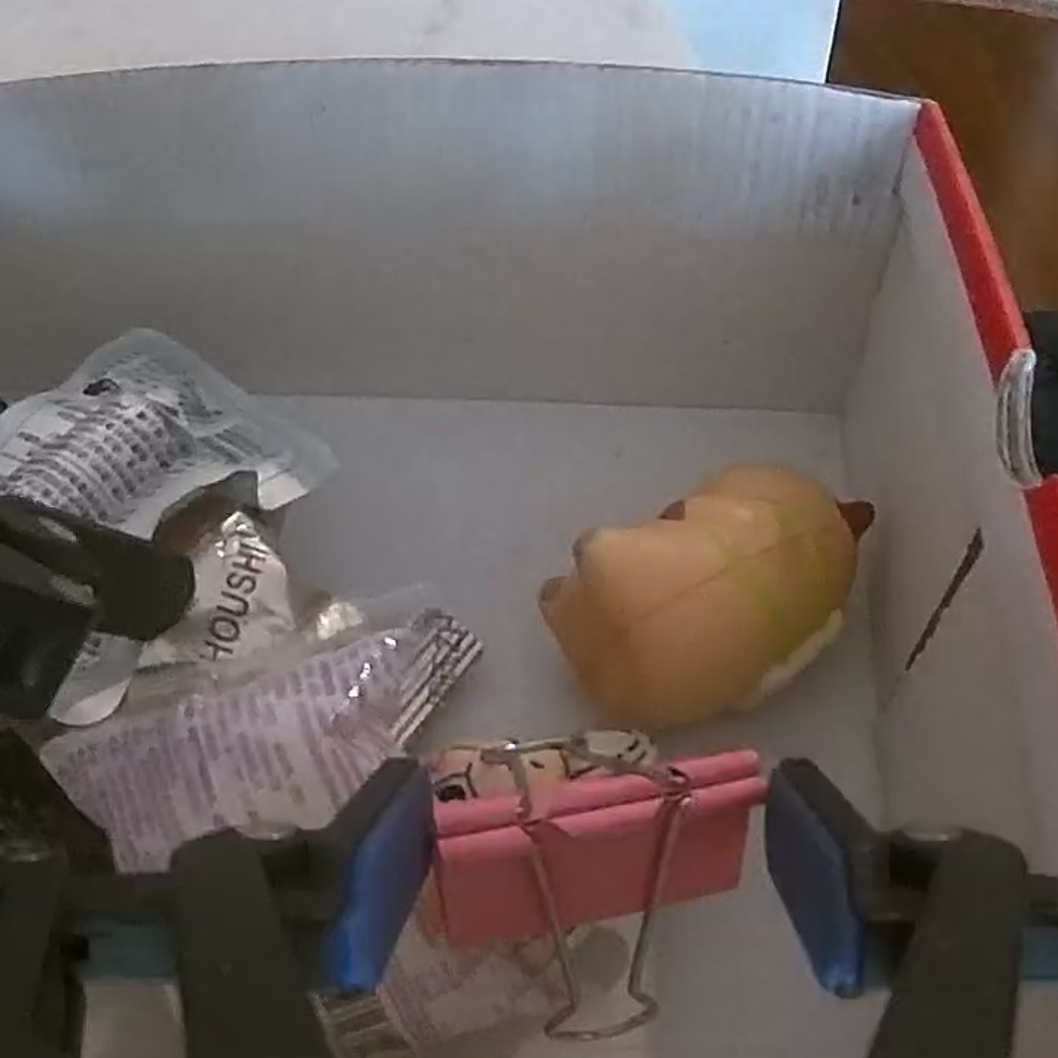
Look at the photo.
Question: If you swept your eyes down from the top edge of the picture, which of the yellow plush toy or the pink binder clip would you come to first?
Answer: The yellow plush toy.

Question: A robot ignoring depth compares the image sizes of the yellow plush toy and the pink binder clip. Would it underestimate or overestimate the true size of the pink binder clip relative to the yellow plush toy?
Answer: Overestimate.

Question: If the camera's far clipping plane were pulled steadily inward, which of the yellow plush toy or the pink binder clip would get clipped first?
Answer: The yellow plush toy.

